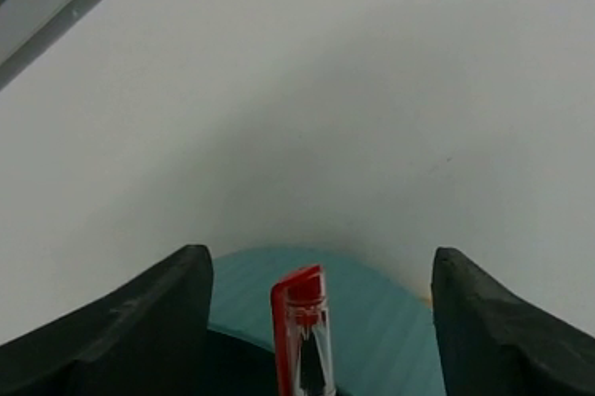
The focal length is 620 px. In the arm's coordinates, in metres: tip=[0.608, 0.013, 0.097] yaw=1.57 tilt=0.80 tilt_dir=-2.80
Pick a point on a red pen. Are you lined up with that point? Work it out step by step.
Red pen: at (301, 328)
Going straight down, the gripper lands at: (318, 257)
Error right in the picture ≈ 0.003 m
Error up in the picture ≈ -0.011 m
Picture right, in the arm's axes = (cos(yaw), sin(yaw)) = (cos(1.57), sin(1.57)) = (0.001, 1.000)
Picture up, in the arm's axes = (-sin(yaw), cos(yaw)) = (-1.000, 0.001)
Move = error right × picture right + error up × picture up = 0.003 × (0.001, 1.000) + (-0.011) × (-1.000, 0.001) = (0.011, 0.003) m
Target = tip + move = (0.608, 0.013) + (0.011, 0.003) = (0.619, 0.016) m
Length of the move = √(0.011² + 0.003²) = 0.011 m
Lined up (within 0.02 m)? 0.011 < 0.02, so yes
